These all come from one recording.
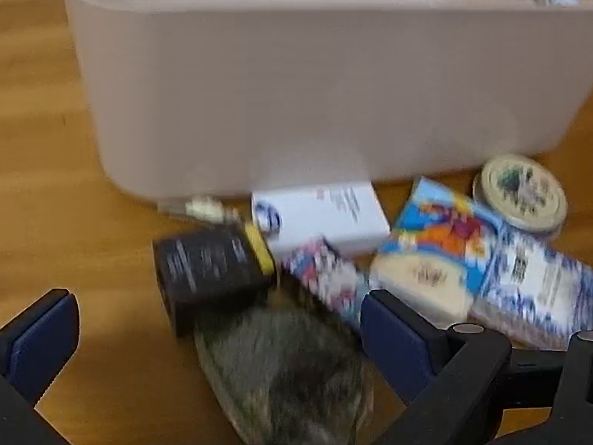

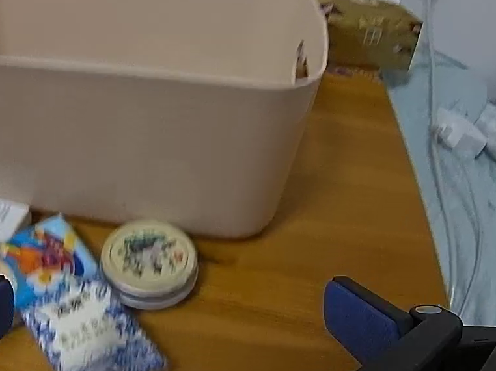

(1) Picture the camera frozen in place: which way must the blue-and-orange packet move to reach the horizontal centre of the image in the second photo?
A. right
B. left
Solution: A
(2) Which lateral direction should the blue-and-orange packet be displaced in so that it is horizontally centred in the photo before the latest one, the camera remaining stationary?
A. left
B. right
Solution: A
